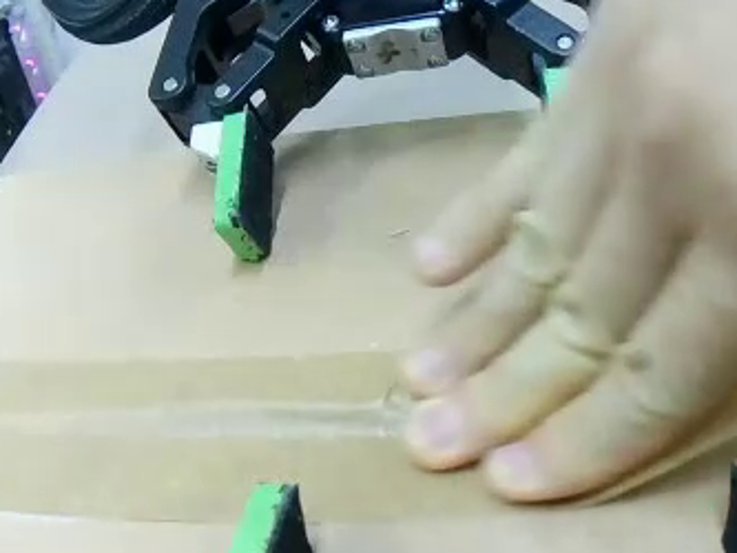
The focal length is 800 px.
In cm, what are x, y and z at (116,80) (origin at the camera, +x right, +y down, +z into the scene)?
(-19.8, -14.9, 58.7)

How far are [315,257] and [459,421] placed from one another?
79mm

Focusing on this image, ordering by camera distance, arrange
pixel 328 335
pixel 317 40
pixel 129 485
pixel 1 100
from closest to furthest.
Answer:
pixel 129 485 → pixel 328 335 → pixel 317 40 → pixel 1 100

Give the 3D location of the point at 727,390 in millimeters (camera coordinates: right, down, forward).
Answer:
(62, 20, 129)

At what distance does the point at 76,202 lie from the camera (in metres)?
0.27

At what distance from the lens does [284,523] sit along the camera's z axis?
0.13m

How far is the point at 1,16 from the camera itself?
1.97 meters

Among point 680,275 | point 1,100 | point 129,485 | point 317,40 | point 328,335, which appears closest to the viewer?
point 680,275

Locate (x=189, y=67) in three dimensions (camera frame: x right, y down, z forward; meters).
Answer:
(-0.056, -0.064, 0.237)

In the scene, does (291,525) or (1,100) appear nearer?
(291,525)

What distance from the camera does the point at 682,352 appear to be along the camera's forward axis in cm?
12.7

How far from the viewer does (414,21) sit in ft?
0.75

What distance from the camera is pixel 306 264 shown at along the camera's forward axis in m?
0.23

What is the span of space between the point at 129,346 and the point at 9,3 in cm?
218.3

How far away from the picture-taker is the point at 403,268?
0.715 feet

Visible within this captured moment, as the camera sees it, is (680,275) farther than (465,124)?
No

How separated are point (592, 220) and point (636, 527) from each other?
6.0cm

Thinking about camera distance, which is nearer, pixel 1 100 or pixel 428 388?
pixel 428 388

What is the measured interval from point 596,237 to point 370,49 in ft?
0.40

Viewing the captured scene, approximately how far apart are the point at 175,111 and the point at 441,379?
0.12 meters

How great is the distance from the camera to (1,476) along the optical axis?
0.561ft

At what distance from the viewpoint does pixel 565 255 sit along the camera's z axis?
151 millimetres

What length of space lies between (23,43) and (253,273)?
2.11m
